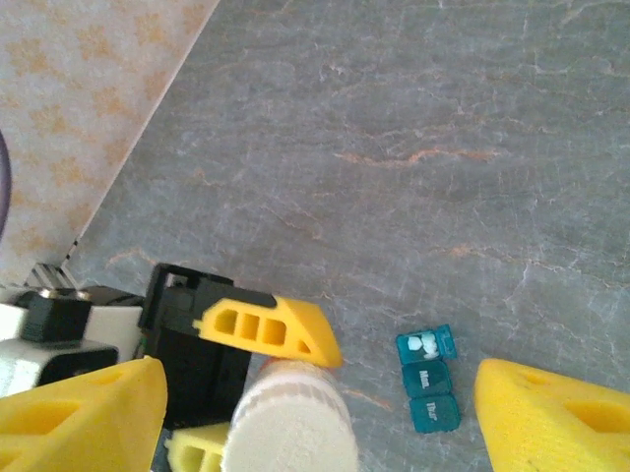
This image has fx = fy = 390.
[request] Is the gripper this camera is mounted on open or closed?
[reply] It is open, with its two yellow fingers spread wide apart.
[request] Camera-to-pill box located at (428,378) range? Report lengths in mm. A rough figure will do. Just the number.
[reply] 343
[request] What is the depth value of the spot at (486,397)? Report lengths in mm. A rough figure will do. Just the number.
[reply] 88
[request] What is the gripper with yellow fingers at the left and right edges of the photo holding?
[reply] Nothing
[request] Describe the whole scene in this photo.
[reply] A grey, marble-look surface with pale and rust-coloured veins holds a teal pill box with one lid open and white pills inside. A bottle with a white cap is near the bottom, next to another robot arm with yellow fingers. A cream surface with an orange floral pattern is visible in the upper left corner.
